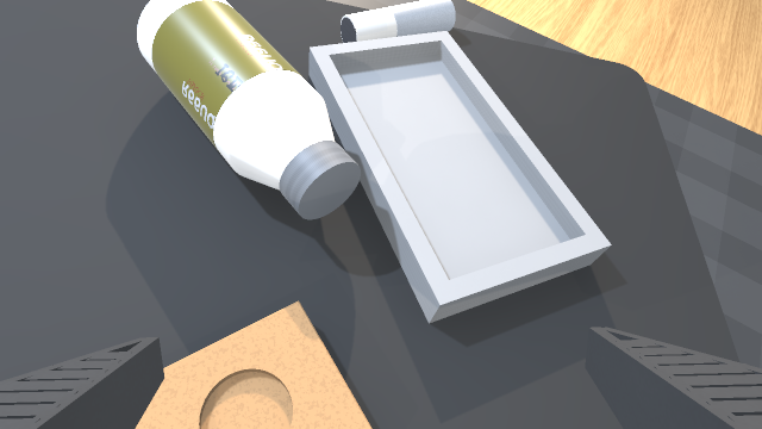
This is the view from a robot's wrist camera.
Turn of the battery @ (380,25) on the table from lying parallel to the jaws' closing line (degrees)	29
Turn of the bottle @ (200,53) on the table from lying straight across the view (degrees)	50
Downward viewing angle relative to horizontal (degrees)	54
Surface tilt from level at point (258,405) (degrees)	0
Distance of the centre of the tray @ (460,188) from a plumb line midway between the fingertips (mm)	125
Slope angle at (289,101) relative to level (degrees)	25
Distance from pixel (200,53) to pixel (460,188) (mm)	124
